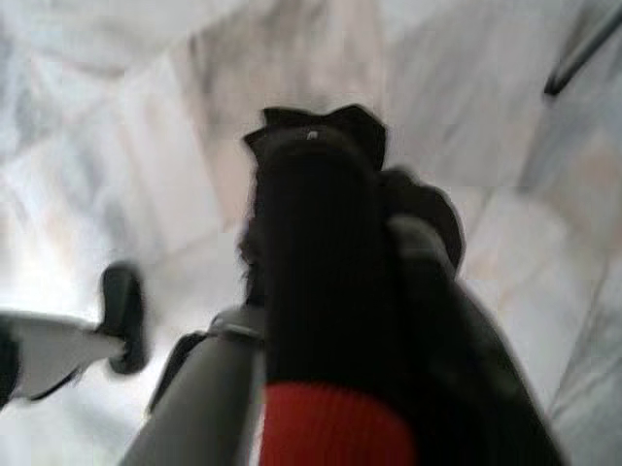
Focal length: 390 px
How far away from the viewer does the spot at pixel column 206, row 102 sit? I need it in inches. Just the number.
25.6
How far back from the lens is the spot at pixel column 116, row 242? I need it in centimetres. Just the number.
66.7
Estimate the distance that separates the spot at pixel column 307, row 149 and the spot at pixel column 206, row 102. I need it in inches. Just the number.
22.7
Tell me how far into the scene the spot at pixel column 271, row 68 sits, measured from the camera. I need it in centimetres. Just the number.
64.5
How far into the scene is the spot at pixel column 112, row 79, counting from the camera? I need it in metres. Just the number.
0.651
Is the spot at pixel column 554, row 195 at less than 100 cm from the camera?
Yep.
